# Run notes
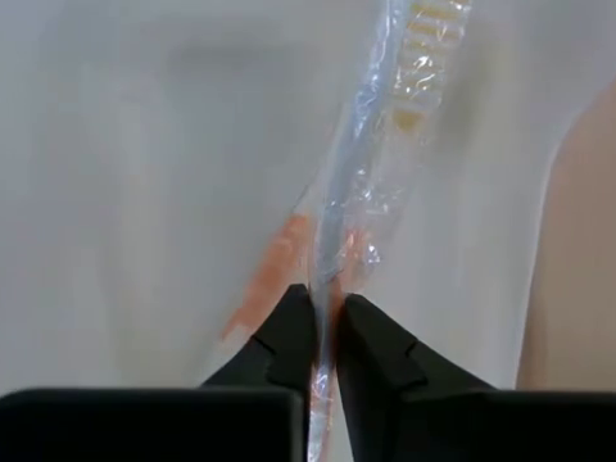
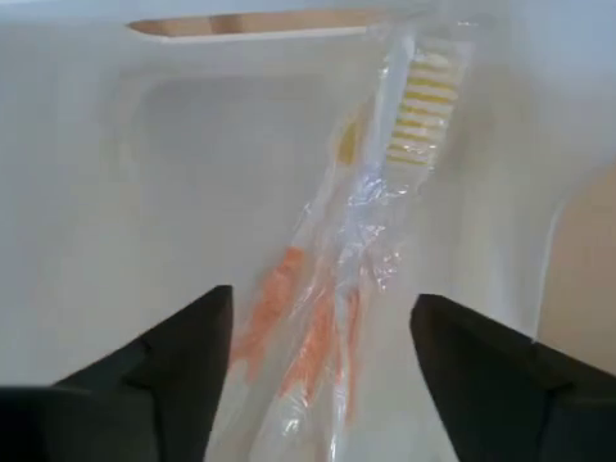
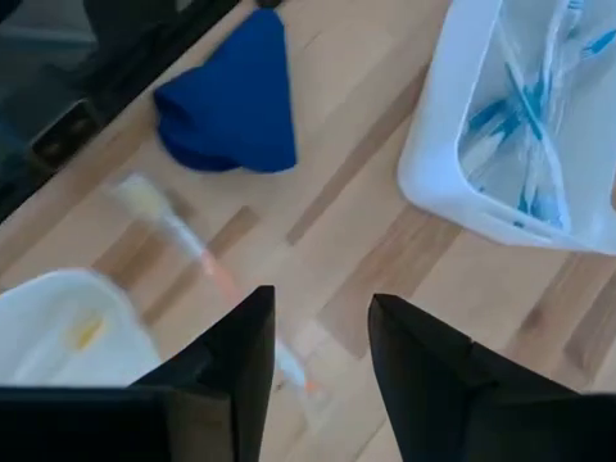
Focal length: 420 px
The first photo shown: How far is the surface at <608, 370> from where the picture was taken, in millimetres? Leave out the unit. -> 168
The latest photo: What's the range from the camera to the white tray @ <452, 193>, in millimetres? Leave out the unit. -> 255
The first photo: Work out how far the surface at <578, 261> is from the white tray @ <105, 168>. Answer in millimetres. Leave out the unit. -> 186
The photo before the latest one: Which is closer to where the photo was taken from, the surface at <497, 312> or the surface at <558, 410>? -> surface at <558, 410>
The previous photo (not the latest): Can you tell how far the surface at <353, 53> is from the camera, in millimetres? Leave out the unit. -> 139
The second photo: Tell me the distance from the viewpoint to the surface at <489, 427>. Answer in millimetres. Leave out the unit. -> 74
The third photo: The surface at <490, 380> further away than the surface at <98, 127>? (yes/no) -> No
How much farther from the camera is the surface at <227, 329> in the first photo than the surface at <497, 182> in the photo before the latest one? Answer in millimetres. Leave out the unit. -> 26
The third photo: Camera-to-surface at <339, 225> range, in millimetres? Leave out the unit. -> 294
